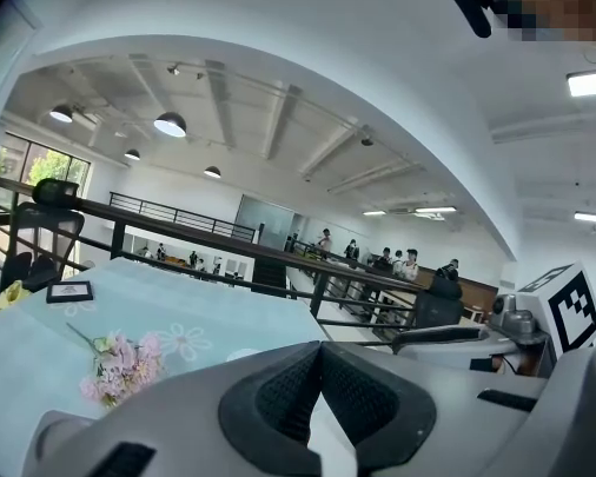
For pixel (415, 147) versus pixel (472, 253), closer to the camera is pixel (415, 147).
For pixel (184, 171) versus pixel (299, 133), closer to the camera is pixel (299, 133).
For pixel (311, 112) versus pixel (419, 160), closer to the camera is pixel (419, 160).
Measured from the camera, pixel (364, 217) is 5.90m away.
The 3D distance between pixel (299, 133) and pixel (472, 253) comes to 5.69m.
